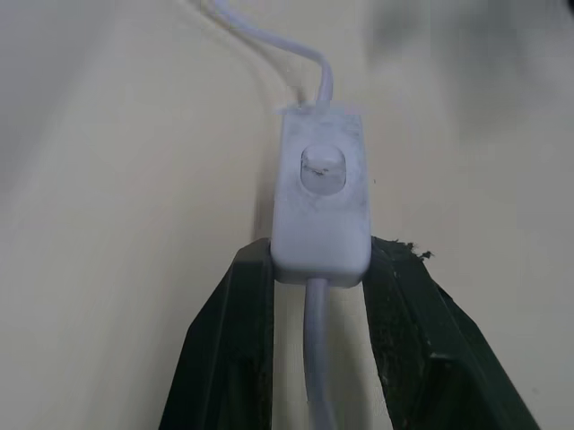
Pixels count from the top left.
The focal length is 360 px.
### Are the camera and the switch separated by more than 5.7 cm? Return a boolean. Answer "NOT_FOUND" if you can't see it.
true

